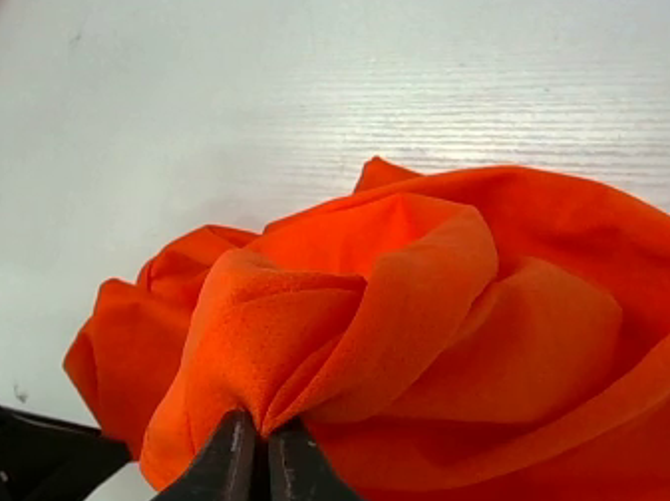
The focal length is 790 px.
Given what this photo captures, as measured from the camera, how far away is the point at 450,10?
0.433 meters

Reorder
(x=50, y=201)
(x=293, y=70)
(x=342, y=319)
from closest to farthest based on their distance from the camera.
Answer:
(x=342, y=319) < (x=293, y=70) < (x=50, y=201)

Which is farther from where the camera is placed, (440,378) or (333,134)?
(333,134)

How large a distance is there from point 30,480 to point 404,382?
29.0 cm

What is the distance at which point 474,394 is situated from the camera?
19.2cm

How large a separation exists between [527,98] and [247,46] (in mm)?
186

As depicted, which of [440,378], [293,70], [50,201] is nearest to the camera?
[440,378]

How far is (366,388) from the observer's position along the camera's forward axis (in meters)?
0.149

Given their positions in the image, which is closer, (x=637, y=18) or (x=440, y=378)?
(x=440, y=378)

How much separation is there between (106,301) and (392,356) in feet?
1.019

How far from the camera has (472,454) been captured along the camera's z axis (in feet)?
0.627

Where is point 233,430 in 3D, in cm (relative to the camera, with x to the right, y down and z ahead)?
(-1.7, 3.0, 12.7)

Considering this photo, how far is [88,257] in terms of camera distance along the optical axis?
1.793 feet

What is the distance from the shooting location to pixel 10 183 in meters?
0.604

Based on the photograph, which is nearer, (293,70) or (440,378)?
(440,378)

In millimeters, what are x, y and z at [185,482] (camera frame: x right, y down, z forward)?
(-20, 31, 101)

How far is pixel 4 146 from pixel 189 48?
7.69 inches

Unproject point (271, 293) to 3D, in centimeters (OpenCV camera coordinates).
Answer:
(-1.3, 0.9, 16.1)

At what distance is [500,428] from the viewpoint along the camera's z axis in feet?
0.654

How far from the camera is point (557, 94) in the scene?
15.60 inches

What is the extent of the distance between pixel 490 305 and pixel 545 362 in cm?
2.4

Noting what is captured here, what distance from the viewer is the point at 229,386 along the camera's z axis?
5.60 inches

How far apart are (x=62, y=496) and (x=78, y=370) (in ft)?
0.249
